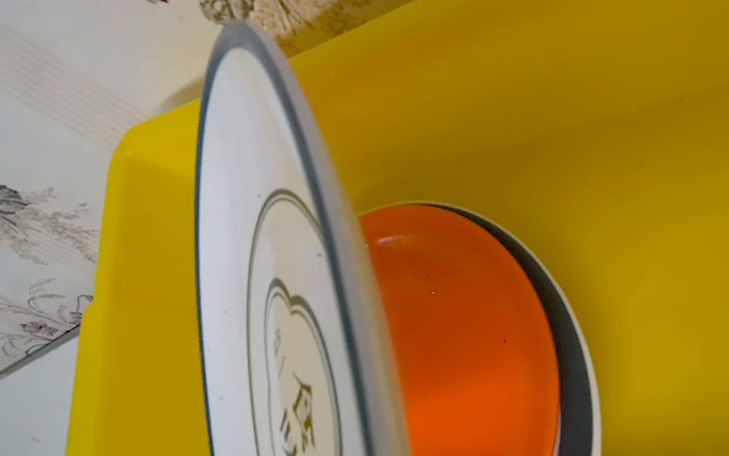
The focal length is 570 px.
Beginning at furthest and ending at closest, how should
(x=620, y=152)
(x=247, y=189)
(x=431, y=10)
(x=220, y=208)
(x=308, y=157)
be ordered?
(x=620, y=152), (x=431, y=10), (x=220, y=208), (x=247, y=189), (x=308, y=157)

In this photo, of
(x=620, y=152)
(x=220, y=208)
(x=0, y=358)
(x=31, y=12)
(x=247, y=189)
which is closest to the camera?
(x=247, y=189)

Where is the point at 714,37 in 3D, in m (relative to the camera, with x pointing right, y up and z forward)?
(0.124, 0.063, 0.194)

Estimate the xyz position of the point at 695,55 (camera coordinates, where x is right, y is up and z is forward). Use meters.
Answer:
(0.122, 0.059, 0.203)

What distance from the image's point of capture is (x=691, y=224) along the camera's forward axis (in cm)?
21.4

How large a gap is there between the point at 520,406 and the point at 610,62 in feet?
0.415

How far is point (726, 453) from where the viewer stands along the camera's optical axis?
190 mm

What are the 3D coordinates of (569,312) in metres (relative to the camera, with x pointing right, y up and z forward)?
(0.079, -0.030, 0.213)

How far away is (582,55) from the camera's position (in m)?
0.206

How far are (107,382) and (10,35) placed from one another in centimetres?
15.5

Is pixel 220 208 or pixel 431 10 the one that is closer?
pixel 220 208

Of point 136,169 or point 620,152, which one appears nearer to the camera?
point 620,152

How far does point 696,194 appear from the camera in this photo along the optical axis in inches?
8.49

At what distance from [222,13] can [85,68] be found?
76 mm

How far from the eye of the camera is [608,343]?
222mm

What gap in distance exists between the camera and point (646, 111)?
233 millimetres

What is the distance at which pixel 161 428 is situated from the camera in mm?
271

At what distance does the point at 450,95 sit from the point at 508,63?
2.8cm

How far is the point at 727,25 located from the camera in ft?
0.617

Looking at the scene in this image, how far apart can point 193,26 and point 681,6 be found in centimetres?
21.2

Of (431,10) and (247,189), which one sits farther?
(431,10)

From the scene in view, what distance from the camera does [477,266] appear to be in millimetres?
237

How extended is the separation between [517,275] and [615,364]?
5.0cm
